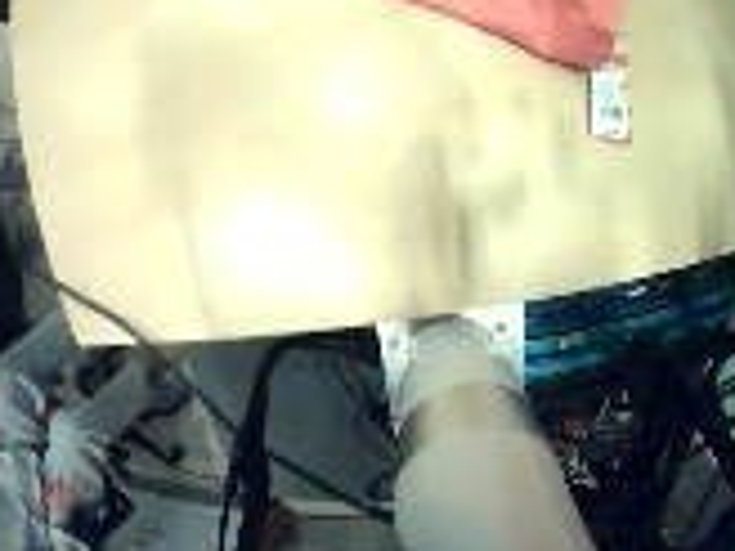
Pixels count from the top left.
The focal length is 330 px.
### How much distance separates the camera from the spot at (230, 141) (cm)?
24.7

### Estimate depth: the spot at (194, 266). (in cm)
28.1

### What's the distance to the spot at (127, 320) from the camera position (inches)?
12.0

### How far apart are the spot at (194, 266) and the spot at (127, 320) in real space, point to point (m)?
0.120

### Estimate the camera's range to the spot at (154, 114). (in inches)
9.5

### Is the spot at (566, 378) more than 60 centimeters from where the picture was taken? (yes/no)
No.

